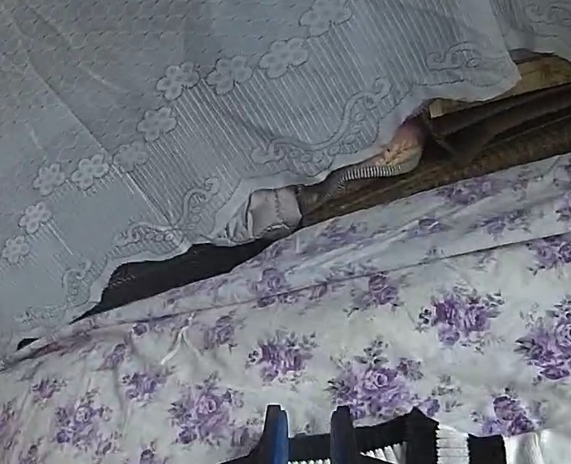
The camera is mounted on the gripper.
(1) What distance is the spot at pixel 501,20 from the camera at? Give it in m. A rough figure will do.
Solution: Around 0.45 m
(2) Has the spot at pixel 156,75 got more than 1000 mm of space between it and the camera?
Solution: No
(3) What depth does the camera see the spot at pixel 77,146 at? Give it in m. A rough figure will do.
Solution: Around 0.58 m
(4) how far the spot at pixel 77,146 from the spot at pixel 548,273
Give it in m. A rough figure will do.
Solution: Around 0.53 m
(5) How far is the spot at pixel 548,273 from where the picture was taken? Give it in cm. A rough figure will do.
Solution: Around 36 cm
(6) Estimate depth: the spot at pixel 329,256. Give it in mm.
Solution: Around 473 mm
